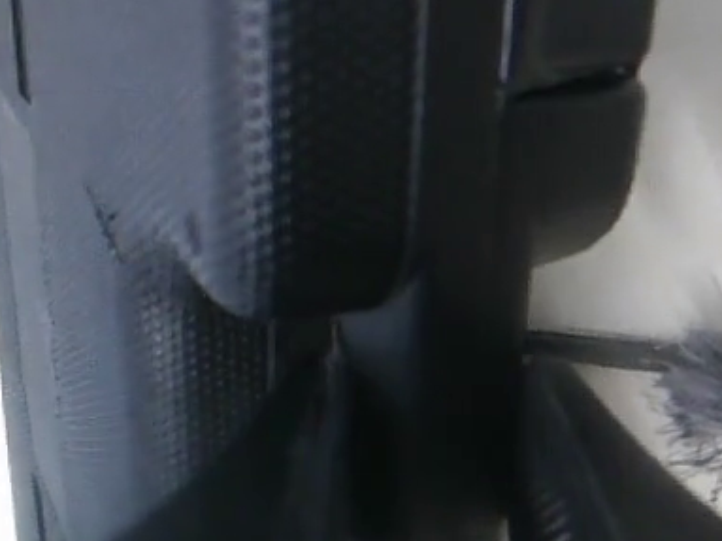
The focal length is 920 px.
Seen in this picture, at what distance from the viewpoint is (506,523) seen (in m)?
0.12

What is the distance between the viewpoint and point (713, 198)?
0.20 metres

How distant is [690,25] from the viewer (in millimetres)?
197

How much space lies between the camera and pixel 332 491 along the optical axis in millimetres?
92

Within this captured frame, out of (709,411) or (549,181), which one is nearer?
(549,181)

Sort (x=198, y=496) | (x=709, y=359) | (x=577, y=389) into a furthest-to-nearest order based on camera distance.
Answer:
1. (x=709, y=359)
2. (x=577, y=389)
3. (x=198, y=496)

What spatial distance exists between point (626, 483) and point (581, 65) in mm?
43

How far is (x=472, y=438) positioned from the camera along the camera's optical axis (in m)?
0.10

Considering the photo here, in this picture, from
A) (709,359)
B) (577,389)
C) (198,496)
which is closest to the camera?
(198,496)

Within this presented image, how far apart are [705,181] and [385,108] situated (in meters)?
0.14

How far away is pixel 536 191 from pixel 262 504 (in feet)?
0.14

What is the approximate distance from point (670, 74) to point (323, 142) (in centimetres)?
14.2

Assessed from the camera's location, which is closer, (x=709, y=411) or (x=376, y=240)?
(x=376, y=240)

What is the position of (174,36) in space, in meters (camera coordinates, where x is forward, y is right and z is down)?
(0.090, -0.018, -0.022)

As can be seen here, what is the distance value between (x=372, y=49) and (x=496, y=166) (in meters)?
0.02

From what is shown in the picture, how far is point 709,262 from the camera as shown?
20.9cm

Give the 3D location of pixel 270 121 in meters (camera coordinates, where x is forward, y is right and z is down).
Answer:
(0.083, -0.008, -0.013)

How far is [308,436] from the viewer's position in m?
0.09

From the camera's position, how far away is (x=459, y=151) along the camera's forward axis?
0.298ft

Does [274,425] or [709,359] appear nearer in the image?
[274,425]

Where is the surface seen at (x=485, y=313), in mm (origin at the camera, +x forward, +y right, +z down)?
(99, 13, 5)

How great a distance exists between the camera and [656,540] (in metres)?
0.07
